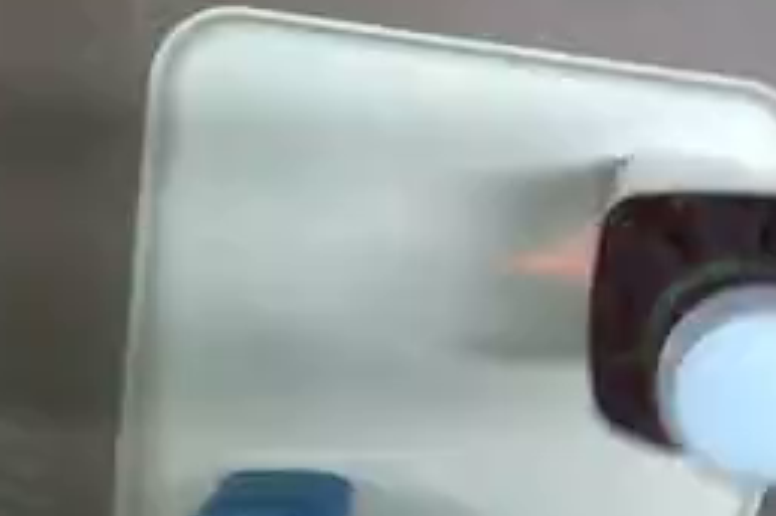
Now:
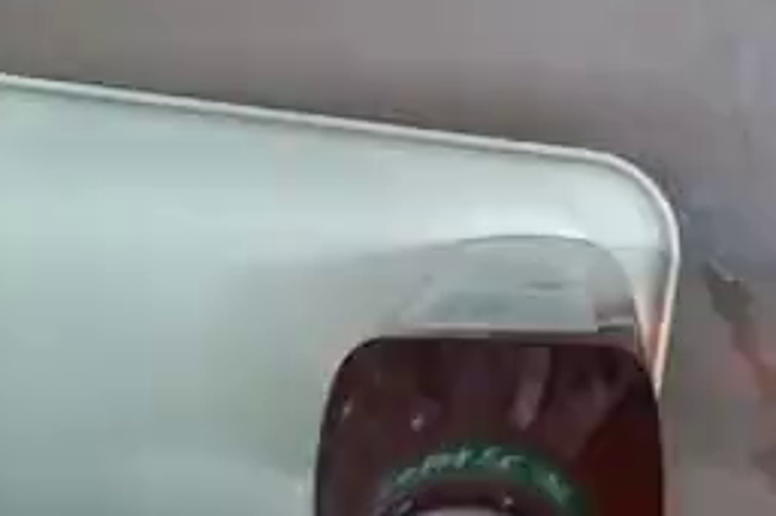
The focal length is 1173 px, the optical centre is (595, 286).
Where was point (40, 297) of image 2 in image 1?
[267, 201]
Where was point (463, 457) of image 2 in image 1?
[735, 265]
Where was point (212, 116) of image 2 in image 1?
[420, 47]
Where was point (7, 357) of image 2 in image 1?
[236, 253]
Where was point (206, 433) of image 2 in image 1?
[404, 321]
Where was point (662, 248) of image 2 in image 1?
out of view
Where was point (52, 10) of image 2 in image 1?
out of view
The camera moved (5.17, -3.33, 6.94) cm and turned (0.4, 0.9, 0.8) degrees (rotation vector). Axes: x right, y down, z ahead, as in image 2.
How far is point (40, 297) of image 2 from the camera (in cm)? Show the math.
In image 1: (267, 201)
Lens distortion: small
Without the rotation = (267, 201) rotated by (-0.4, -0.9, -0.8) degrees = (246, 214)
Parallax in x = 246 − 40 = 206 px
Pixels from centre = 246 − 595 = -349 px
Depth = (focal length × move right − pixels from centre × move ahead) ÷ parallax = (1173 × 5.17 − (-349) × 6.94) ÷ 206 = (6064.41 − (-2422.06)) ÷ 206 = 8486.47 ÷ 206 = 41.2 cm
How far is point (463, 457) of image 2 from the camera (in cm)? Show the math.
In image 1: (735, 265)
Lens distortion: small
Without the rotation = (735, 265) rotated by (-0.4, -0.9, -0.8) degrees = (716, 271)
Parallax in x = 716 − 463 = 253 px
Pixels from centre = 716 − 595 = 121 px
Depth = (focal length × move right − pixels from centre × move ahead) ÷ parallax = (1173 × 5.17 − 121 × 6.94) ÷ 253 = (6064.41 − 839.74) ÷ 253 = 5224.67 ÷ 253 = 20.7 cm
